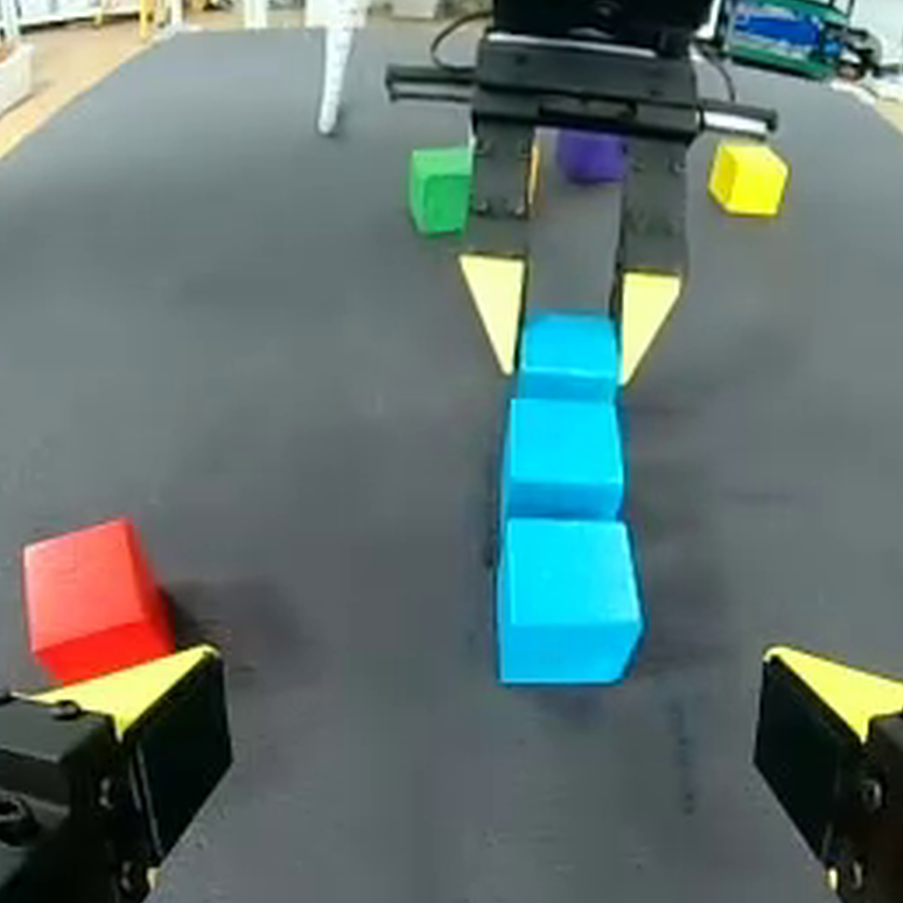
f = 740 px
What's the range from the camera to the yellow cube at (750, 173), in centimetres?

37.0 cm

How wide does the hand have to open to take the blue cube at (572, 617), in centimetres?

3.1 cm

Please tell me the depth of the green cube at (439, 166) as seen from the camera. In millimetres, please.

320 mm

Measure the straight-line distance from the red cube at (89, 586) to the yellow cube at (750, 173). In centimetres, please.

35.7 cm

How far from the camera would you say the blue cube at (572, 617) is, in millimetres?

157 mm

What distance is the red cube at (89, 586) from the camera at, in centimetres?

14.3 cm

